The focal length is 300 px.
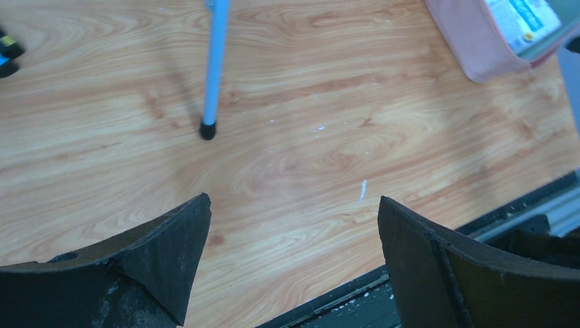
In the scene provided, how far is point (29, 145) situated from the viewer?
0.291 metres

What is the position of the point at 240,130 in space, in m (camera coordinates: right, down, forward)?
(-0.068, -0.045, 0.367)

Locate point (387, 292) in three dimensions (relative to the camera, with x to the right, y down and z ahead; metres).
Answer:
(0.132, 0.181, 0.422)

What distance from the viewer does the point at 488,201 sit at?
50.8 cm

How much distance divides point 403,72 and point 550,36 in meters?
0.265

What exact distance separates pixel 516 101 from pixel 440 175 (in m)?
0.245

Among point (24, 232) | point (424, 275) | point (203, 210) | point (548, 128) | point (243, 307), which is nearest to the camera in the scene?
point (424, 275)

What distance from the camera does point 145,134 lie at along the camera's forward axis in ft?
1.078

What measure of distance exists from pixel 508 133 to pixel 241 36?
503 mm

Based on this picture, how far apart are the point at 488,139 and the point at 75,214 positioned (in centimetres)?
61.7

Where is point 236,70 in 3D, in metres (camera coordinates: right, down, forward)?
(-0.074, -0.122, 0.372)

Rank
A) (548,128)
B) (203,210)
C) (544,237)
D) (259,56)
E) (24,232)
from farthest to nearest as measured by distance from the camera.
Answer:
(548,128) → (544,237) → (259,56) → (24,232) → (203,210)

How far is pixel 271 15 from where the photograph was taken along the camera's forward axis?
15.51 inches

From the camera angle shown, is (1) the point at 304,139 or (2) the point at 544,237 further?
(2) the point at 544,237

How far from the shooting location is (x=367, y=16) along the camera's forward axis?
45.0cm

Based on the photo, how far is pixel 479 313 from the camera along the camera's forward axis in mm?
68

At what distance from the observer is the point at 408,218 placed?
0.111 meters

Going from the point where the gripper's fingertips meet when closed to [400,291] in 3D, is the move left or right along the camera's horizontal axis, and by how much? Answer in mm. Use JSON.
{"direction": "right", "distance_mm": 43}

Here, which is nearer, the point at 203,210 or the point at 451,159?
the point at 203,210

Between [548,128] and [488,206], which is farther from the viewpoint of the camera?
[548,128]

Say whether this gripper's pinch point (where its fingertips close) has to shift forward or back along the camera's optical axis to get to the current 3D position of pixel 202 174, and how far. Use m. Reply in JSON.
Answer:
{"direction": "forward", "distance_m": 0.197}

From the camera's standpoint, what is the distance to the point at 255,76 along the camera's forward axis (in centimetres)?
37.9

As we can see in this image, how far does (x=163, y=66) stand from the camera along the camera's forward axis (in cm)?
34.1

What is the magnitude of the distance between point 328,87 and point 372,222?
20.2cm

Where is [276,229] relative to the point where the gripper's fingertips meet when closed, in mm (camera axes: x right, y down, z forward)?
(-22, 61, 223)

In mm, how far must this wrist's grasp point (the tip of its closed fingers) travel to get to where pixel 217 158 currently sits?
226

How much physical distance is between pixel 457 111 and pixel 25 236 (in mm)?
603
